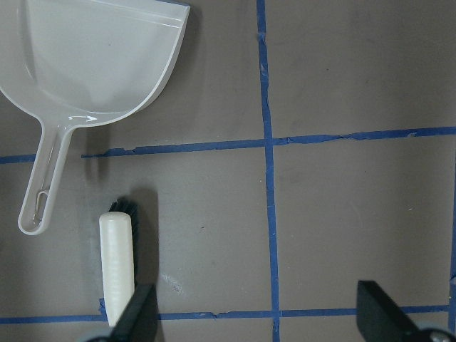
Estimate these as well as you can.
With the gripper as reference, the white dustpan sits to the left.
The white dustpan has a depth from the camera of 42.3 cm.
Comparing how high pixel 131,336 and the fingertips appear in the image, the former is lower.
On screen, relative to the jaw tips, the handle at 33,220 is higher.
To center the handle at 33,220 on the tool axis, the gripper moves 23.3 cm left and 2.2 cm down.
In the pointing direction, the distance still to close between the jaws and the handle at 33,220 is 21.1 cm.
